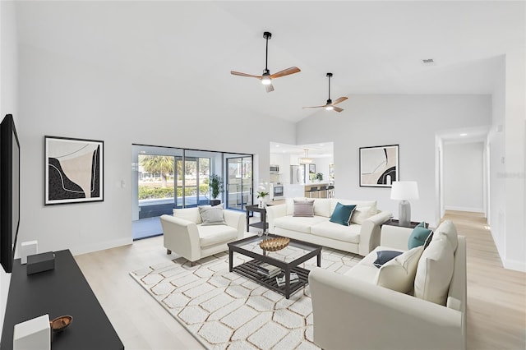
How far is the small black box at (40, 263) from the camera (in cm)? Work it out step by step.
Edges: (26, 266), (55, 260)
Real size ≈ 25.4 cm
Size in pixels = √((55 - 26)² + (266 - 260)²) = 30 px
Focal length ≈ 250 px
Distance = focal length · real size / size in pixels = 250 · 25.4 / 30 = 211.7 cm
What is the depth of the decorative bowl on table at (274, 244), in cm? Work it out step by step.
Edges: (259, 244), (289, 242)
Real size ≈ 38.9 cm
Size in pixels = √((289 - 259)² + (244 - 242)²) = 30 px
Distance = focal length · real size / size in pixels = 250 · 38.9 / 30 = 324.2 cm
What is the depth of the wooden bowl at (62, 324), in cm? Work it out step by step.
Edges: (50, 327), (72, 319)
Real size ≈ 12.5 cm
Size in pixels = √((72 - 50)² + (327 - 319)²) = 23 px
Distance = focal length · real size / size in pixels = 250 · 12.5 / 23 = 135.9 cm
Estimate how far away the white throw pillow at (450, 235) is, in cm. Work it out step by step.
Edges: (452, 222), (453, 251)
Real size ≈ 23.0 cm
Size in pixels = √((453 - 452)² + (251 - 222)²) = 29 px
Distance = focal length · real size / size in pixels = 250 · 23.0 / 29 = 198.3 cm
